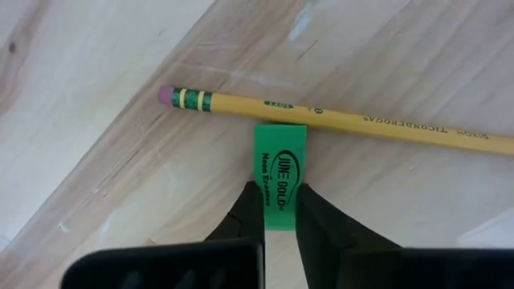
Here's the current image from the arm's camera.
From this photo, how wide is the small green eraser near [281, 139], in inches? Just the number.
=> 0.7
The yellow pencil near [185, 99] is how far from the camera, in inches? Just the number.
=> 3.5
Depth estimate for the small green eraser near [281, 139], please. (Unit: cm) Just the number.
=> 8.8
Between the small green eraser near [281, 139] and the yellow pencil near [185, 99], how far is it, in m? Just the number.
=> 0.035
